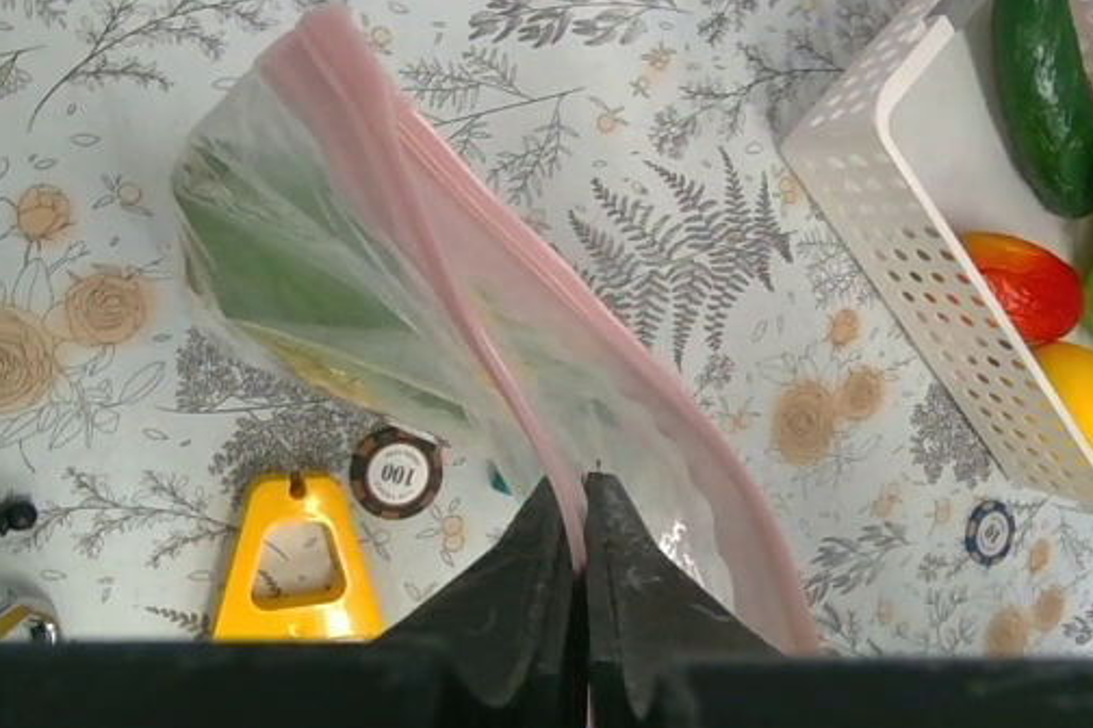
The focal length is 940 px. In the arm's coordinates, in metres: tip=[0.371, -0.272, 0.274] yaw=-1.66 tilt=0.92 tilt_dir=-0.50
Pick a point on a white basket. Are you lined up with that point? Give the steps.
White basket: pixel (892, 198)
Where the gripper would land if lowered vertically: (291, 384)
Gap right in the picture: about 0.258 m
Gap up in the picture: about 0.083 m
Picture right, in the arm's axes = (cos(yaw), sin(yaw)) = (cos(-1.66), sin(-1.66)) = (-0.089, -0.996)
Picture up, in the arm's axes = (-sin(yaw), cos(yaw)) = (0.996, -0.089)
Move = gap right * picture right + gap up * picture up = 0.258 * (-0.089, -0.996) + 0.083 * (0.996, -0.089) = (0.060, -0.264) m
Target = tip + move = (0.371, -0.272) + (0.060, -0.264) = (0.431, -0.536) m
Distance to move = sqrt(0.060^2 + (-0.264)^2) = 0.271 m
Lined up (within 0.02 m)? 0.271 >= 0.02, so no
